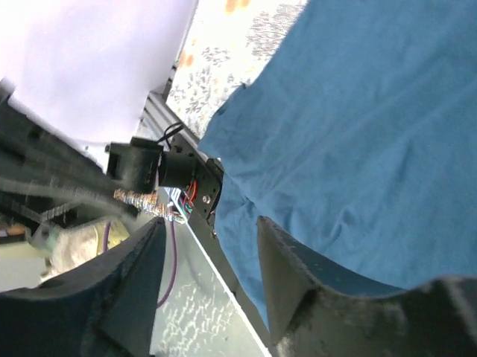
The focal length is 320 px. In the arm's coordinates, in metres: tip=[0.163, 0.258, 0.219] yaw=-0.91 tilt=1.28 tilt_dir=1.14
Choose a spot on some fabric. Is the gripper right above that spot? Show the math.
Fabric: pixel (366, 141)
Spot straight below the gripper: (426, 223)
Gap right in the image ≈ -0.043 m
Gap up in the image ≈ 0.078 m
Image right, in the arm's axes = (cos(yaw), sin(yaw)) = (cos(-0.91), sin(-0.91)) = (0.614, -0.790)
Image up, in the arm's axes = (-sin(yaw), cos(yaw)) = (0.790, 0.614)
Move = gap right × image right + gap up × image up = -0.043 × (0.614, -0.790) + 0.078 × (0.790, 0.614) = (0.035, 0.082) m
Target = tip + move = (0.163, 0.258) + (0.035, 0.082) = (0.198, 0.340) m
Length of the move = √(0.035² + 0.082²) = 0.089 m
Lined up (within 0.02 m)? 0.089 ≥ 0.02, so no
